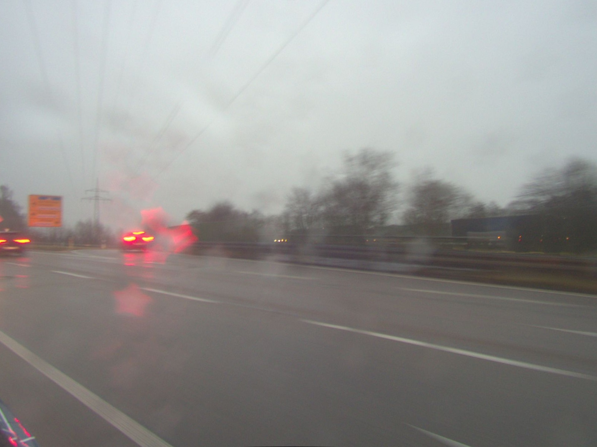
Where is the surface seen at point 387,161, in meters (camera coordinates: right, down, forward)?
(8.08, -5.49, 33.80)

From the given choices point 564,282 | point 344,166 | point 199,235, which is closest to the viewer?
point 564,282

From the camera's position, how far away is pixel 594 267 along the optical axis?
27.9ft

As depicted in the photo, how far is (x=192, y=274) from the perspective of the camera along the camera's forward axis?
11.9m

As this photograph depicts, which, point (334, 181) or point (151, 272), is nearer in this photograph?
point (151, 272)

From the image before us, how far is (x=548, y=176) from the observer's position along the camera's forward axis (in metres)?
36.8

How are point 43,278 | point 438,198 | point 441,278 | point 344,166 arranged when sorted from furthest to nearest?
1. point 344,166
2. point 438,198
3. point 43,278
4. point 441,278

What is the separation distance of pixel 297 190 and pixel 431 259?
65439 millimetres

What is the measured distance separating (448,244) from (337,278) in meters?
3.70

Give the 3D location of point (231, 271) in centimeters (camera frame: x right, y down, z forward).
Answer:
(-228, 159, 1266)

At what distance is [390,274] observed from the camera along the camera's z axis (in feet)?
37.1

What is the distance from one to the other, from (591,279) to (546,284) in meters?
0.94

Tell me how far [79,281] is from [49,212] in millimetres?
27729

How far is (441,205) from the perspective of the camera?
3289cm

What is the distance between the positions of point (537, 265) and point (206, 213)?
36.5 meters

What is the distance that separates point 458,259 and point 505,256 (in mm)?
1254

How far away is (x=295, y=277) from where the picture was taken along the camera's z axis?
36.1ft

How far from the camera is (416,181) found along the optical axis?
34.6 m

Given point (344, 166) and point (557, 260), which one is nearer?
point (557, 260)

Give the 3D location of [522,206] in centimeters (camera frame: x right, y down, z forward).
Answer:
(584, -43, 979)

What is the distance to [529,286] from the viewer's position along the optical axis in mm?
9071

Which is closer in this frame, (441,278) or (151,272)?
(441,278)

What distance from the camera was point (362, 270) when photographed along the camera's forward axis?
1235 cm
